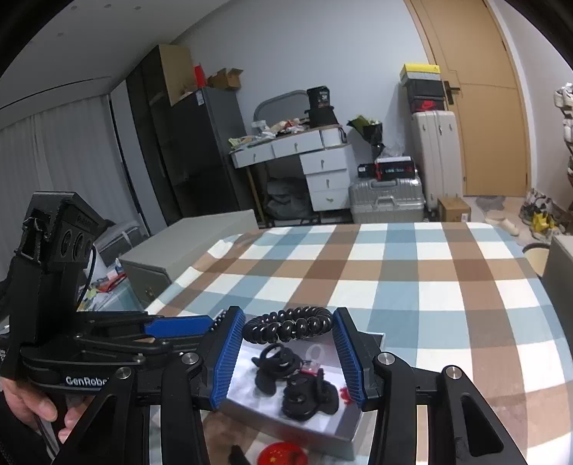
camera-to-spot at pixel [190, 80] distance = 2.1 m.
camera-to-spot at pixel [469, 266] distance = 0.3 m.
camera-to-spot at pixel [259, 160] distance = 1.8 m.
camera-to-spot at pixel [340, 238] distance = 0.5 m.
